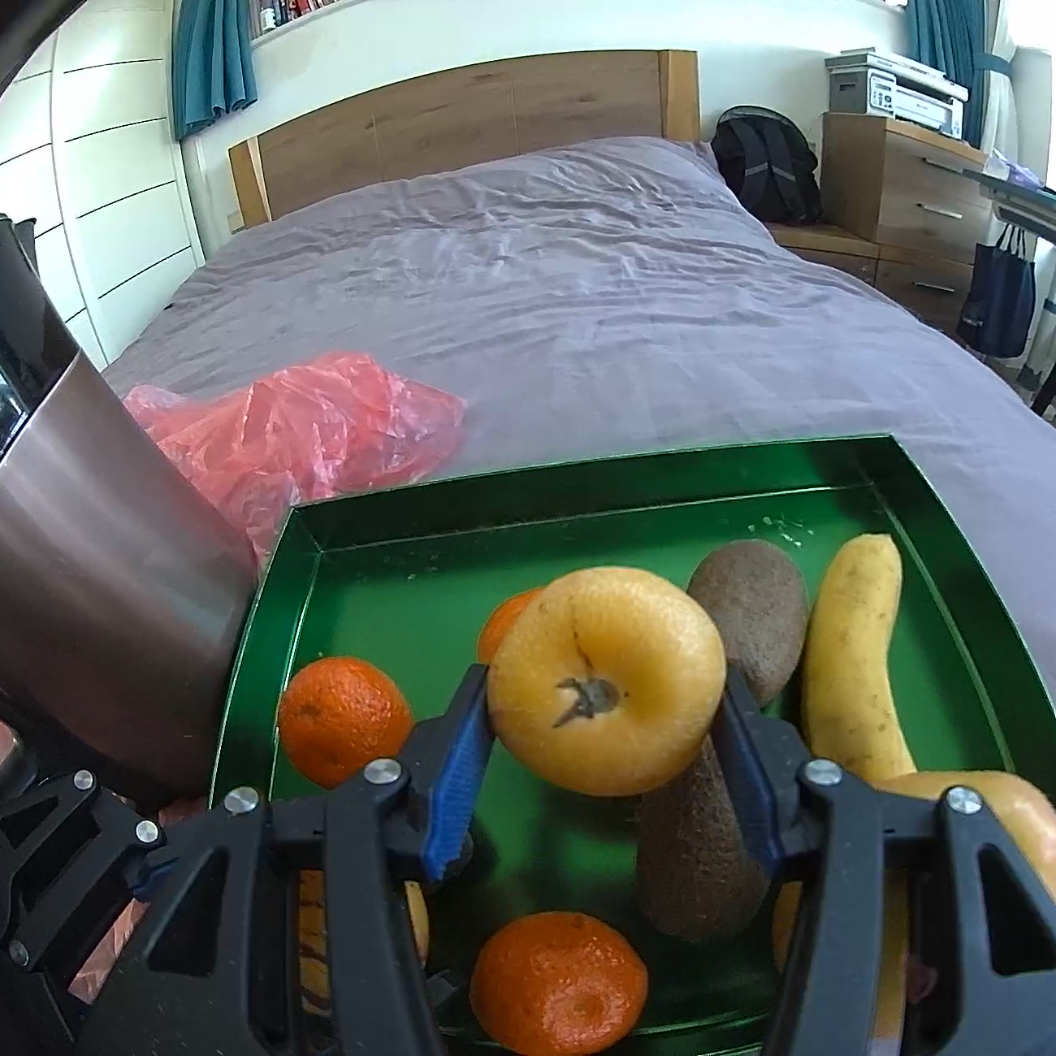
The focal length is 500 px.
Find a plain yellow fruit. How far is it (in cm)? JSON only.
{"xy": [605, 687], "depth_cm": 9.4}
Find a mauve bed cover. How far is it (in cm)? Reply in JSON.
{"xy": [600, 302], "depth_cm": 41.9}
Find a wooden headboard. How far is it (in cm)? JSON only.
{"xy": [397, 137], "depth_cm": 105.8}
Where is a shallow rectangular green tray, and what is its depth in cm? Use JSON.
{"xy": [397, 577], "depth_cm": 21.3}
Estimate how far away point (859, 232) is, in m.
1.150
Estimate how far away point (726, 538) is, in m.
0.215
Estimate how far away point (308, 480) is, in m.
0.222
